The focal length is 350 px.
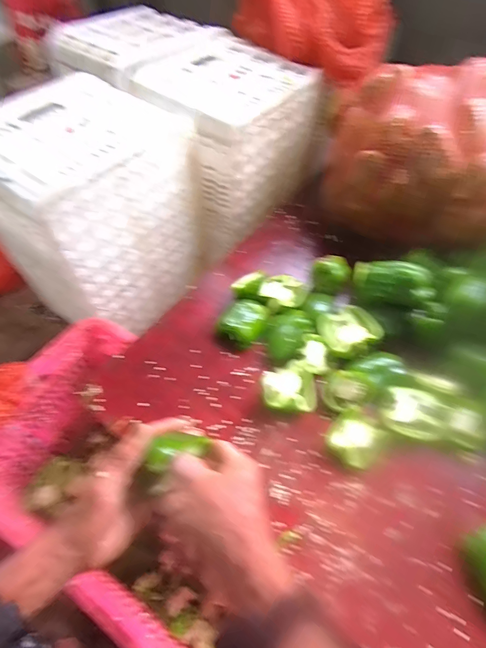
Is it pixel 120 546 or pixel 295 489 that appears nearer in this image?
pixel 120 546

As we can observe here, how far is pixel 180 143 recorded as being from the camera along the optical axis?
2.279ft

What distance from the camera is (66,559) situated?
12.25 inches

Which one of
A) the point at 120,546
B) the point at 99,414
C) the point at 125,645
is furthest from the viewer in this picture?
the point at 99,414

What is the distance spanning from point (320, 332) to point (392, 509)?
27.8 centimetres

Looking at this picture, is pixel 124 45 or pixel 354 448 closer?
pixel 354 448

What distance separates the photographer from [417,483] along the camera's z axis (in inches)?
19.58

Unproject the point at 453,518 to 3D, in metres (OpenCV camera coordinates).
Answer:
(0.281, 0.259, 0.471)

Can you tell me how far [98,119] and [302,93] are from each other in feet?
1.398

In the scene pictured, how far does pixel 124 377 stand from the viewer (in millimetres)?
607

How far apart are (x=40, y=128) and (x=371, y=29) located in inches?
28.47

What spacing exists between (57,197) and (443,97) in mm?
659

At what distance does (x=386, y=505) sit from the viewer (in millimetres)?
483

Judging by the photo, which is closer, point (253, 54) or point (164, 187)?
point (164, 187)

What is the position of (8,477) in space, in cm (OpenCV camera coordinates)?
(-42.5, 27.8, 64.1)

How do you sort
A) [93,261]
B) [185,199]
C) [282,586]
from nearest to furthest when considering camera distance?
[282,586], [93,261], [185,199]

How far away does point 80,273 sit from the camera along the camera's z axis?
65.3 centimetres

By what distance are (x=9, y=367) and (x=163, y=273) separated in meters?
0.384

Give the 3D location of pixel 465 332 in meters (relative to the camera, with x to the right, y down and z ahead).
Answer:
(0.344, 0.013, 0.545)

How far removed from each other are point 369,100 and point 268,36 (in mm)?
360

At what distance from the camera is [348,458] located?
1.657ft

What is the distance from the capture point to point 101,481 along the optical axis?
1.066 ft

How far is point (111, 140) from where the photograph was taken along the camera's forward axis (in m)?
0.638
